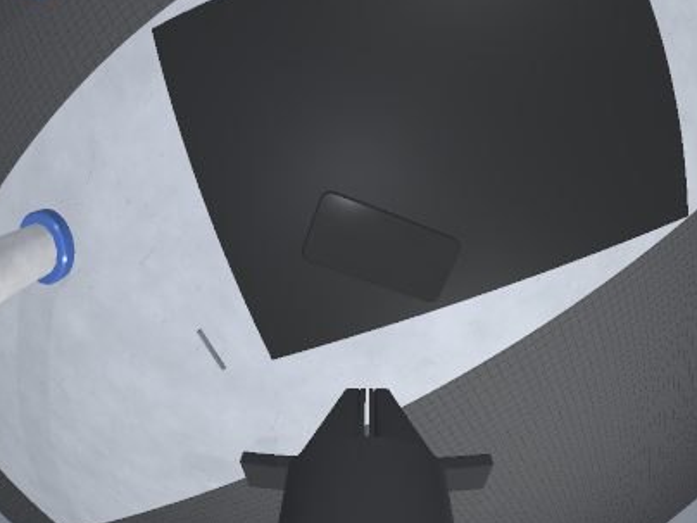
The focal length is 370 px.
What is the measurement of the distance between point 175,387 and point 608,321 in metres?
1.739

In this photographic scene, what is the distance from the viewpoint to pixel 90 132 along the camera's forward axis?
325 mm

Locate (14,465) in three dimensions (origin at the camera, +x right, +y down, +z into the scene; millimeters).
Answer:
(-716, 414, 478)

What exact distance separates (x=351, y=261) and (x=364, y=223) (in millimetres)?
40

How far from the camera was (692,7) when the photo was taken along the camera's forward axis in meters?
0.276

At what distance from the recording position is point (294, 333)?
39.5cm

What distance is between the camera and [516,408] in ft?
5.011

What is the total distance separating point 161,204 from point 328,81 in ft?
0.679

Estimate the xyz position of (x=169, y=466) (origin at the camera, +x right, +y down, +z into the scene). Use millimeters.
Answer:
(-272, 302, 456)

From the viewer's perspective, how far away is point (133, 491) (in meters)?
0.477

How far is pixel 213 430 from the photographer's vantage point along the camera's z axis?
434mm

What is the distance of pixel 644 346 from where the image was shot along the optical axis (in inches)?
57.90

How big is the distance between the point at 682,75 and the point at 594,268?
30.7cm

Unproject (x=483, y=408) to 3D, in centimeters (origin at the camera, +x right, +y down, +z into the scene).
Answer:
(60.7, 66.2, 151.6)

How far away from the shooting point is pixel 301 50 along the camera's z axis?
1.030 ft

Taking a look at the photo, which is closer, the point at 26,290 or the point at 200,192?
the point at 200,192

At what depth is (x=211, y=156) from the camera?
340 mm

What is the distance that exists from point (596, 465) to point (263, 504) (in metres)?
2.012

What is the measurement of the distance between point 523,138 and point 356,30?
7.84 inches
